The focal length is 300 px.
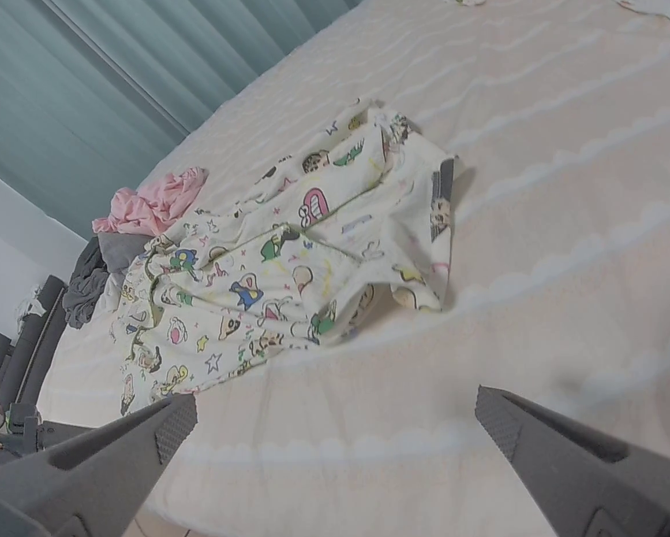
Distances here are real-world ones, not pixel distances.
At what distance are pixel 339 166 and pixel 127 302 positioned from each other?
0.505 metres

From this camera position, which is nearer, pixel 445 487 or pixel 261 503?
pixel 445 487

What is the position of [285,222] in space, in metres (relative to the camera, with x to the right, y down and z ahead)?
(-0.053, -0.049, 0.315)

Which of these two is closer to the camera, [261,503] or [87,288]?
[261,503]

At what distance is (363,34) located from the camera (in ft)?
2.029

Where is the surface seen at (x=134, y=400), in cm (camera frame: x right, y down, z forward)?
(-26.9, 18.2, 33.8)

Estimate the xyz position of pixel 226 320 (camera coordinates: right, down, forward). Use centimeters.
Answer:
(-11.9, 5.8, 31.6)

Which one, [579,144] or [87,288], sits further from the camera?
[87,288]

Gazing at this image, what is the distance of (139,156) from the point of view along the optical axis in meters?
1.682

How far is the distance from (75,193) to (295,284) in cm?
256.5

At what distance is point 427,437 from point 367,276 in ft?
0.357

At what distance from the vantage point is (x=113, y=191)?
6.083ft

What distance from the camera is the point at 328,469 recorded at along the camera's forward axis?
0.181 metres

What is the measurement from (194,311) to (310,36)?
153.8cm

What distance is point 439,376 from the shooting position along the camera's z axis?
0.579ft

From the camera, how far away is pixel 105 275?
31.32 inches

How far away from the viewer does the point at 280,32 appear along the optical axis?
123.9 cm

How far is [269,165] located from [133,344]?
0.376 metres

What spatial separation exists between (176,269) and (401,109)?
1.312ft

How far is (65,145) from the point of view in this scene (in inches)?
58.60

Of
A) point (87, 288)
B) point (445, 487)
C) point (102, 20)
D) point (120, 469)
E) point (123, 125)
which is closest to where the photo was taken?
point (120, 469)

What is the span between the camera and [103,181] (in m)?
1.779

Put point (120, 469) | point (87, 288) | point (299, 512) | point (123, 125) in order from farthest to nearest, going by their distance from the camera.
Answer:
1. point (123, 125)
2. point (87, 288)
3. point (299, 512)
4. point (120, 469)
